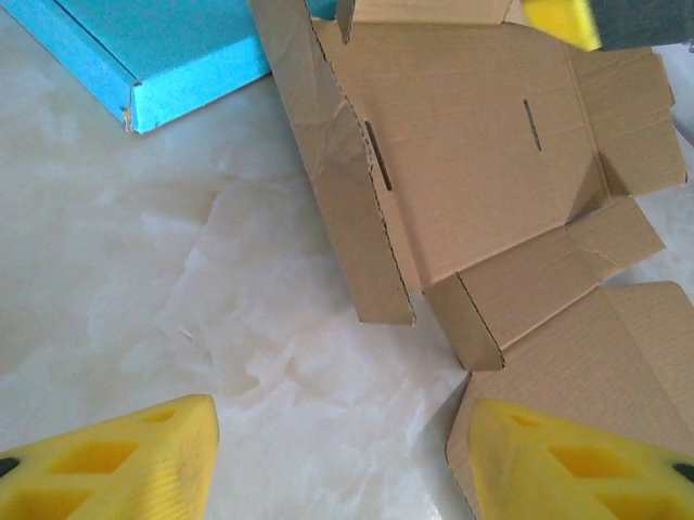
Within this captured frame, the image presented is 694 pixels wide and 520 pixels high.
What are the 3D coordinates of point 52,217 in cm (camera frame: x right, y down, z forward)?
(-11.3, -1.8, 16.6)

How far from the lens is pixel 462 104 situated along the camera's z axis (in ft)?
0.872

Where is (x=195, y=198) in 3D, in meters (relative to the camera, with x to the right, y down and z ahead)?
(-0.066, -0.030, 0.195)

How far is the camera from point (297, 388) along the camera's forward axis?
0.594ft

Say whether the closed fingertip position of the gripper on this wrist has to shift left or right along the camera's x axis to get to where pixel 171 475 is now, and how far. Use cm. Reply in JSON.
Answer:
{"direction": "left", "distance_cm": 2.9}

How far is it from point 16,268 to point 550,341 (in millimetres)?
266

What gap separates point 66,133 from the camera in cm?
18.2

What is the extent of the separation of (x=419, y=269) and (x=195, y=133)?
0.133 meters

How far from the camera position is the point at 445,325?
0.742 ft

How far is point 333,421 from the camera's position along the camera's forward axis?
0.596ft

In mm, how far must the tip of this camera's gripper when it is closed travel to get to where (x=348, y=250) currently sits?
88

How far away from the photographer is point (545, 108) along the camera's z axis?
31.2 centimetres

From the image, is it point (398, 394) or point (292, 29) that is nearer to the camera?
point (292, 29)

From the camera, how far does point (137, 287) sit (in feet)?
0.556

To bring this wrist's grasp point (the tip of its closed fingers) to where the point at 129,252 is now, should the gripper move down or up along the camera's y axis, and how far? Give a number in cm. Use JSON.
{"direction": "up", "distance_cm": 3.9}

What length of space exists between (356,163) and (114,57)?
11.0 centimetres

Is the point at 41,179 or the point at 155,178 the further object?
the point at 155,178

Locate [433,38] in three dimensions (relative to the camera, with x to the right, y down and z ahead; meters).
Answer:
(0.057, -0.138, 0.260)

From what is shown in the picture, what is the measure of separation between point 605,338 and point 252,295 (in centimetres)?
23.0

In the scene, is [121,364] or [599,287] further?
[599,287]

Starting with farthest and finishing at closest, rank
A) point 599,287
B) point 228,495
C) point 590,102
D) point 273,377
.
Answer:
point 590,102
point 599,287
point 273,377
point 228,495

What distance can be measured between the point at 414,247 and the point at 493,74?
14.7 cm

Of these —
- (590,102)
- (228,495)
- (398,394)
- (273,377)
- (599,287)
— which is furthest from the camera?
(590,102)

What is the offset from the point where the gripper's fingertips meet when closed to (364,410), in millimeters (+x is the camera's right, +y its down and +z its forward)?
(10, 31, 96)

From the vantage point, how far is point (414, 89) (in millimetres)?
246

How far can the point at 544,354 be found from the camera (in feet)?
0.811

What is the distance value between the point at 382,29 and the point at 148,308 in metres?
0.193
